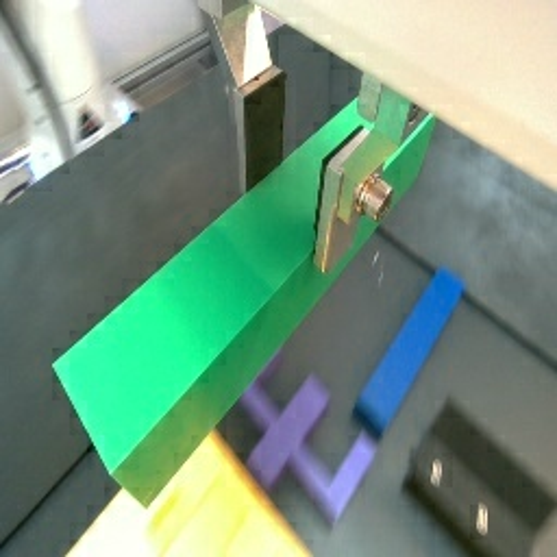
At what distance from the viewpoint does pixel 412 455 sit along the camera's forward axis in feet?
1.25

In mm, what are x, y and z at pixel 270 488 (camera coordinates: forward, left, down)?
(344, 1, 158)

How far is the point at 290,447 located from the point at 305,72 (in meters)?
0.43

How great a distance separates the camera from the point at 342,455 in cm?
38.1

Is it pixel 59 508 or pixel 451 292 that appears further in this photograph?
pixel 451 292

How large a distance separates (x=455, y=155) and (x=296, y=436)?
37.4 cm

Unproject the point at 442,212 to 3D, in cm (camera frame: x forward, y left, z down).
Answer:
(49.9, -25.2, -7.6)

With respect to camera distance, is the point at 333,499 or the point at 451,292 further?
the point at 451,292

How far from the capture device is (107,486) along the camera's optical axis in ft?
1.19

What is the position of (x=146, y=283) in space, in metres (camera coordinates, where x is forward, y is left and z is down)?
(0.126, 0.046, 0.001)

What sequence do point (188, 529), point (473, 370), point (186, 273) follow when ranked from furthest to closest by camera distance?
point (473, 370) → point (188, 529) → point (186, 273)

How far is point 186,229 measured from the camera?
43.8cm

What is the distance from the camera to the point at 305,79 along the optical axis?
0.55 metres

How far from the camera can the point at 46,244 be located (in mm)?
350

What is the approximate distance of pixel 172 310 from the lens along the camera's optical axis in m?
0.12

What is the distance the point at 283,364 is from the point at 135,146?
0.27 m

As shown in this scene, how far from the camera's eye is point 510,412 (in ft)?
1.33

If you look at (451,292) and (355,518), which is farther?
(451,292)

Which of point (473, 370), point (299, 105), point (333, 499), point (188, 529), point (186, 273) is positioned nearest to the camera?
point (186, 273)

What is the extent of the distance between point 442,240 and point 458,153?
9.5 centimetres

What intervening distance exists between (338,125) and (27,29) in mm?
411

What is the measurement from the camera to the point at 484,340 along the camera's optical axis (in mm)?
454

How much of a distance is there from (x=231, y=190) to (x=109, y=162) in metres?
0.16
